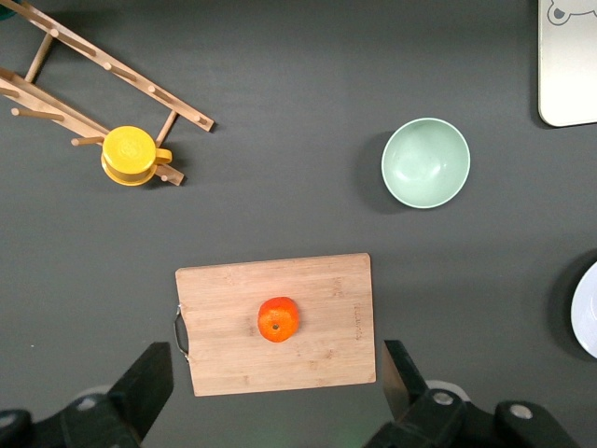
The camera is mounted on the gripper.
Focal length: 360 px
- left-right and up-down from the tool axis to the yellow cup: 218 mm left; 127 mm up
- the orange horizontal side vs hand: left
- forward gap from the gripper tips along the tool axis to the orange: 393 mm
